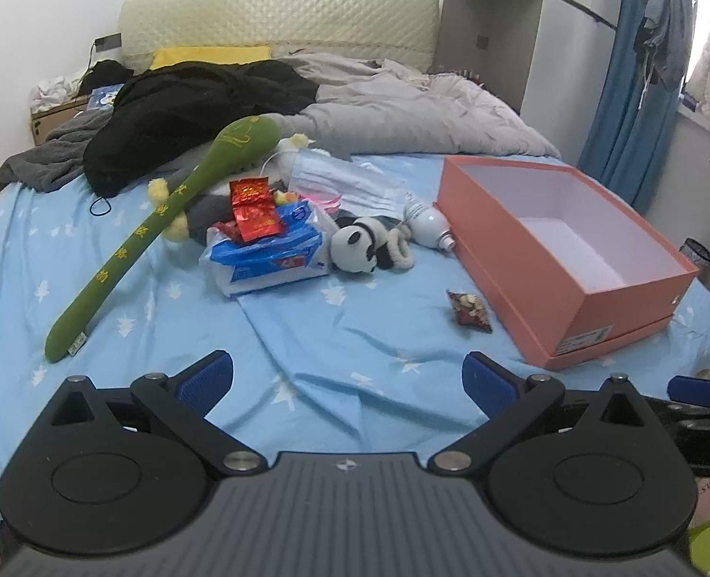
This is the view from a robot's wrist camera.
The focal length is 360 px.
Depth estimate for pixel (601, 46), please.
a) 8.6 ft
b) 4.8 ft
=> b)
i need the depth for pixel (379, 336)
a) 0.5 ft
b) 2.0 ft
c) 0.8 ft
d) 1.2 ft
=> d)
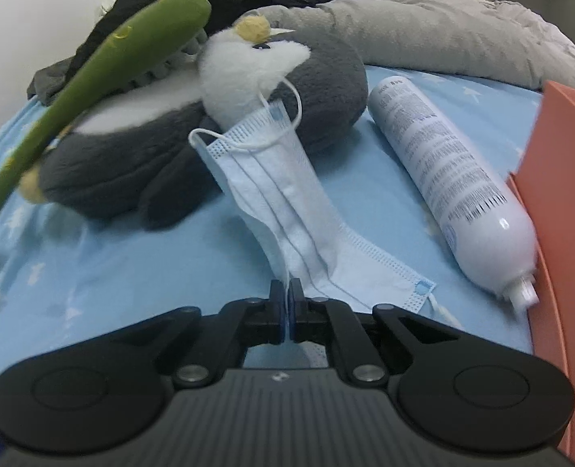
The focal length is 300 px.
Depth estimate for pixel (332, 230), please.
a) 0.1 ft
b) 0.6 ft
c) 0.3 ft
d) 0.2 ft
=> b)
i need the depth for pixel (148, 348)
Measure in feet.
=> 0.2 ft
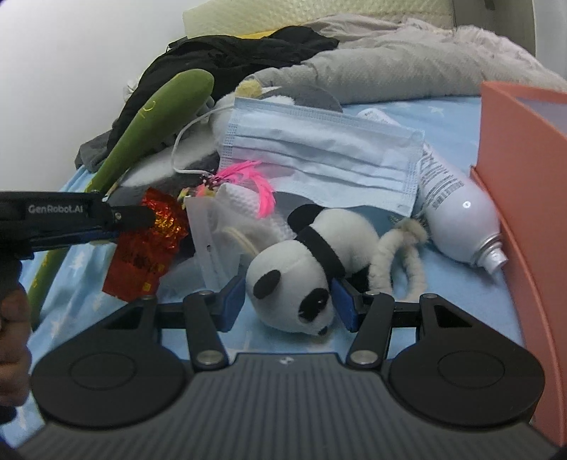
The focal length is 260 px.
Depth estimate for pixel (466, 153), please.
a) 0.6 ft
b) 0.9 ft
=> b)
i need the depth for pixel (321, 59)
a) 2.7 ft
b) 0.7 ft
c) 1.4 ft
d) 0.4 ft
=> c)
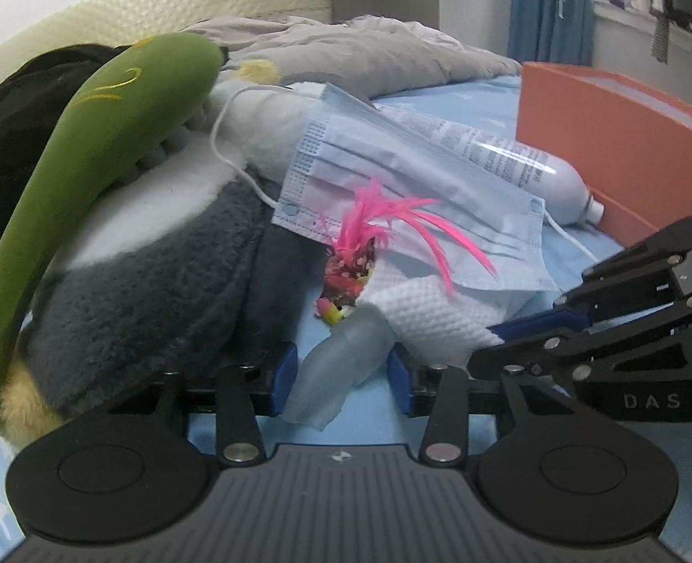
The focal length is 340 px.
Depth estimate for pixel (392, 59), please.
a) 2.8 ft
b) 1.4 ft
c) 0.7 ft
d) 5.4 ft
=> b)
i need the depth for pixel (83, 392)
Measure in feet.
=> 0.3 ft
